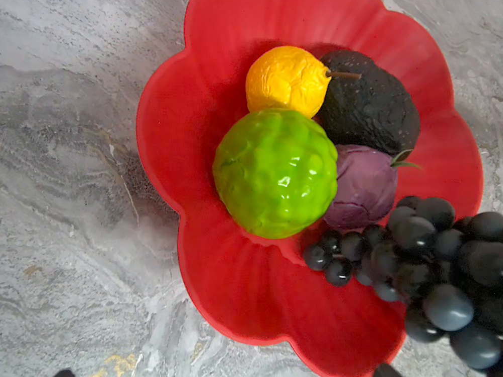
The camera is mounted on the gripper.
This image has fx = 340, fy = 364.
Query: A tight bounding box around the purple fruit at x=362, y=203 must grow to also include the bumpy bright green plastic fruit at x=275, y=163. Which side edge has to be pushed outward, the left or right one?
1: left 2: right
Result: 1
Query: An arrow in the image starts at the purple fruit at x=362, y=203 and ends at the bumpy bright green plastic fruit at x=275, y=163. Ignoring vertical movement, which way does it point, right or left?
1: right 2: left
Result: 2
